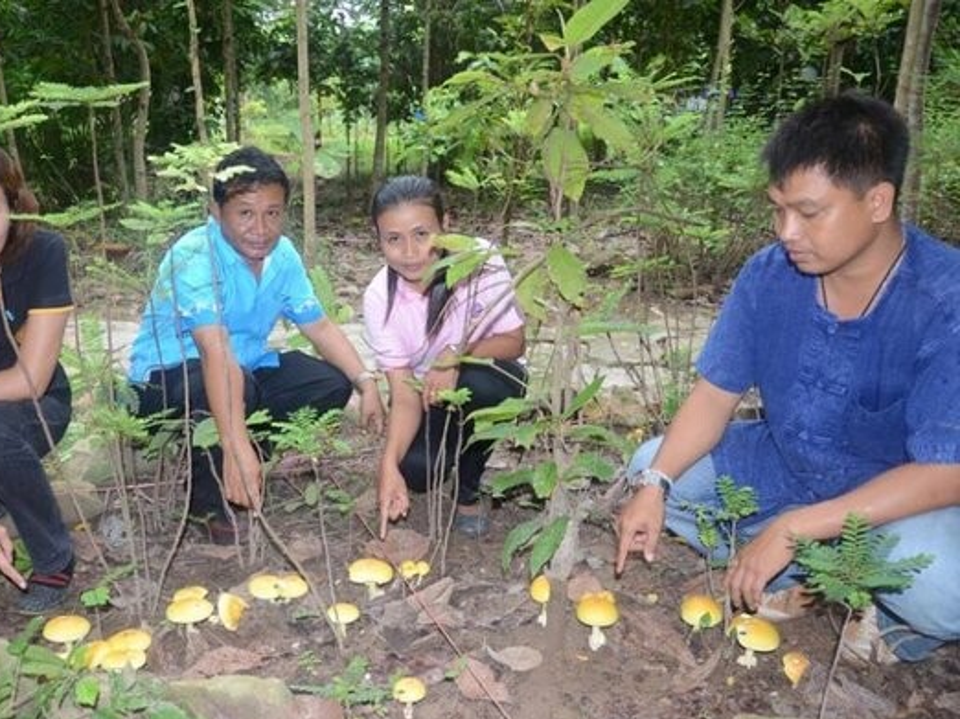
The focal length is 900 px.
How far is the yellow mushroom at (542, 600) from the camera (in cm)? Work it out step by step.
Edge pixels: (540, 575), (540, 626)
Real size ≈ 13.1 cm
Apparent size = 626 - 575 = 51 px
Depth = focal length × real size / apparent size = 900 × 13.1 / 51 = 231.2 cm
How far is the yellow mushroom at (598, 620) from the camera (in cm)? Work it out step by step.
Edge pixels: (595, 591), (595, 651)
Real size ≈ 15.1 cm
Apparent size = 651 - 591 = 60 px
Depth = focal length × real size / apparent size = 900 × 15.1 / 60 = 226.5 cm
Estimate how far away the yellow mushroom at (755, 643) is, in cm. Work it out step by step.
Edge pixels: (749, 614), (749, 668)
Real size ≈ 13.2 cm
Apparent size = 668 - 614 = 54 px
Depth = focal length × real size / apparent size = 900 × 13.2 / 54 = 220.0 cm
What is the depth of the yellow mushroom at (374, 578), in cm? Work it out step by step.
Edge pixels: (351, 563), (384, 592)
Real size ≈ 12.2 cm
Apparent size = √((384 - 351)² + (592 - 563)²) = 44 px
Depth = focal length × real size / apparent size = 900 × 12.2 / 44 = 249.5 cm
